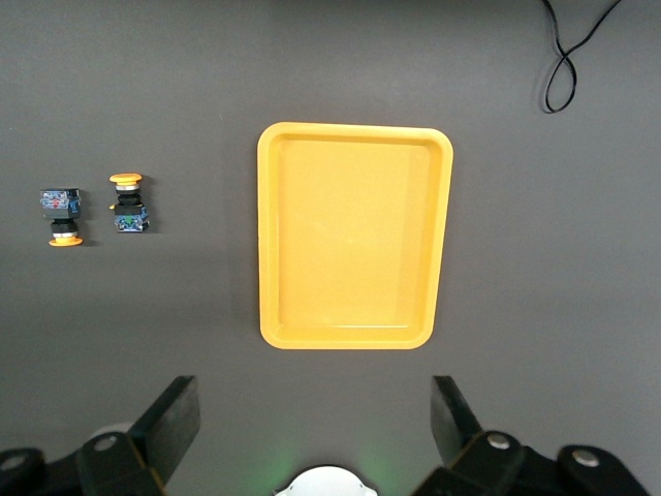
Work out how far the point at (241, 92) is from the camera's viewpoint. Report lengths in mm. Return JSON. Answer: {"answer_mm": 535}
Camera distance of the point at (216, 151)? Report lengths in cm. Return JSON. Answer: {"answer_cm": 55.5}
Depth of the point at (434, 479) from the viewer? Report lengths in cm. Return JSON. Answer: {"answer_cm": 8.4}
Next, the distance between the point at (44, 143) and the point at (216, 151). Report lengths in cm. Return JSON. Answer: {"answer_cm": 23.2}
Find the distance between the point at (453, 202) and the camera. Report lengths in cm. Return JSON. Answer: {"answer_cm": 59.2}
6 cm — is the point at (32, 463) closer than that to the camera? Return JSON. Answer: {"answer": false}
